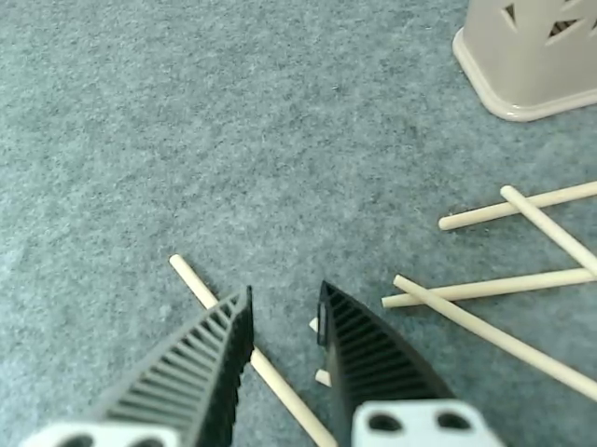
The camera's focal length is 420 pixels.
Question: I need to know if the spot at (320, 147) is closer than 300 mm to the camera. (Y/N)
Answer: Y

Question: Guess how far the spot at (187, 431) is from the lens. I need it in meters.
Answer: About 0.075 m.

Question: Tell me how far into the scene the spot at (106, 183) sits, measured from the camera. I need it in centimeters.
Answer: The spot at (106, 183) sits about 19.4 cm away.

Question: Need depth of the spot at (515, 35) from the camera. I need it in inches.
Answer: About 6.0 in.

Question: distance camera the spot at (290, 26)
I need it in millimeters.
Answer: 220 mm, roughly.

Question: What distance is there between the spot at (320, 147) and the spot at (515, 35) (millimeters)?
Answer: About 83 mm apart.

